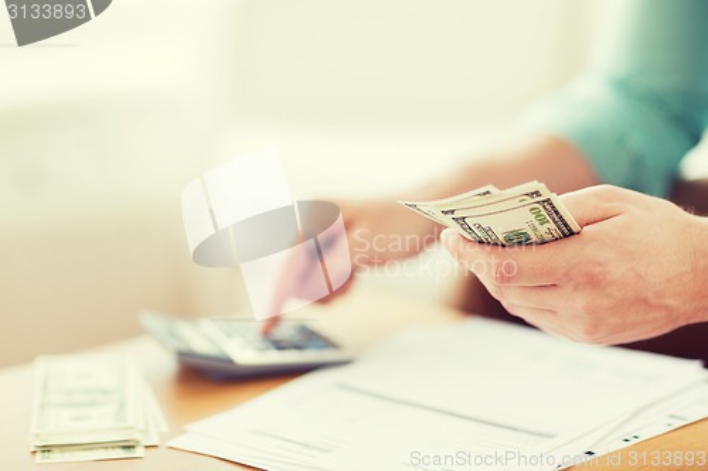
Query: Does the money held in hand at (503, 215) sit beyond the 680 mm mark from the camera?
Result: yes
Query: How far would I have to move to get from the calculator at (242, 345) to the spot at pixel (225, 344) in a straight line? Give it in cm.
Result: ~1.5 cm
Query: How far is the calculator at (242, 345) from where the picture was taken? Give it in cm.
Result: ~114.1 cm
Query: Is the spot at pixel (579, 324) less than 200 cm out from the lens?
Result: yes
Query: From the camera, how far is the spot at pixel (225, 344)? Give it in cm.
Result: ~114.7 cm
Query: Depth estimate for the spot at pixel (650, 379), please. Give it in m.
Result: ~1.062 m
